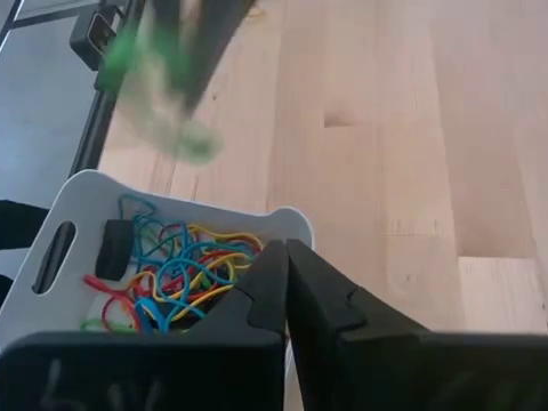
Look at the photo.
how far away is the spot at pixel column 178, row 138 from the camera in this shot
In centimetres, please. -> The spot at pixel column 178, row 138 sits about 36.6 centimetres away.
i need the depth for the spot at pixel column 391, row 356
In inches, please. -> It's 1.8 inches away.
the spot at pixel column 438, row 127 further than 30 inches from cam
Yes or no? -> No.
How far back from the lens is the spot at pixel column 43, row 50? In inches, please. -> Approximately 69.5 inches.
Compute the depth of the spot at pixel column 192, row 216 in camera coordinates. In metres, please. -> It's about 0.288 metres away.
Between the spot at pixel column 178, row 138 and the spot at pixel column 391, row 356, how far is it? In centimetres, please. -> Best guess: 34.9 centimetres.
